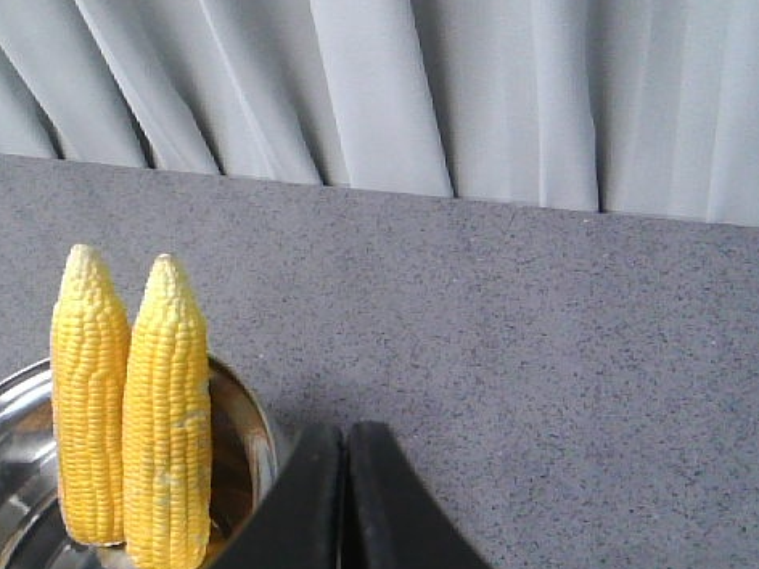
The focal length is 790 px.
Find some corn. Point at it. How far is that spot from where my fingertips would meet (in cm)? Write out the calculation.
Where the fingertips would meet: pixel (345, 483), depth ≈ 12.0 cm
Corn: pixel (90, 320), depth ≈ 42.5 cm
Ahead = object depth - fingertip depth = 42.5 - 12.0 = 30.5 cm
Right of the fingertips ≈ -13.6 cm
Down from the fingertips ≈ -1.1 cm
Total distance = sqrt(ahead^2 + right^2 + down^2) = sqrt(30.5^2 + (-13.6)^2 + (-1.1)^2) = 33.4 cm
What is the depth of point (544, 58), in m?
0.549
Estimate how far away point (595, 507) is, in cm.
48.4
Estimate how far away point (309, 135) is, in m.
0.726
